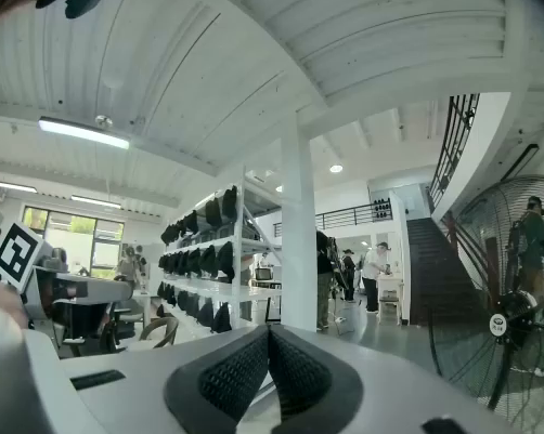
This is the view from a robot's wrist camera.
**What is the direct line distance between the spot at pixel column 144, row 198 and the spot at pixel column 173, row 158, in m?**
About 1.86 m.

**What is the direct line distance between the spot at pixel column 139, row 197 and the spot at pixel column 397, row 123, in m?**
About 8.09 m.

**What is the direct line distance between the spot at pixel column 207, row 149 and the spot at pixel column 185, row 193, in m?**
About 1.63 m.

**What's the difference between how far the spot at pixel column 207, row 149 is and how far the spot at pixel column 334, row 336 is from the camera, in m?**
About 0.41 m.

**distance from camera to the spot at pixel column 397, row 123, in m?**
About 4.75 m.

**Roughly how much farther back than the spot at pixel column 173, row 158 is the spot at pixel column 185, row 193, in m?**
About 1.36 m.

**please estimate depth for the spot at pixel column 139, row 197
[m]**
About 3.04 m.

